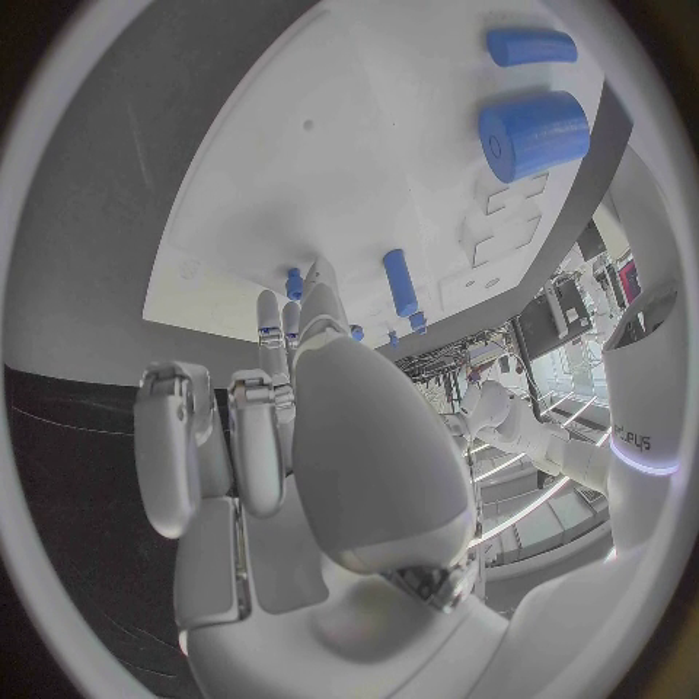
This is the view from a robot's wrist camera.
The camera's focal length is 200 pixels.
What's the depth of point (x=251, y=230) in this frame in inches?
Answer:
3.8
What's the depth to point (x=360, y=152) in inches?
Answer:
3.0
Let me check the distance from point (x=206, y=241) to point (x=437, y=182). In inches, please.
Answer:
5.5
Along the viewing direction, how far away is point (x=437, y=182) in inches?
Answer:
3.8
What's the z-distance of point (x=412, y=188) from the camera in inches?
Answer:
3.9
If I'm looking through this camera, how far away is point (x=206, y=241) in inches?
Answer:
3.6
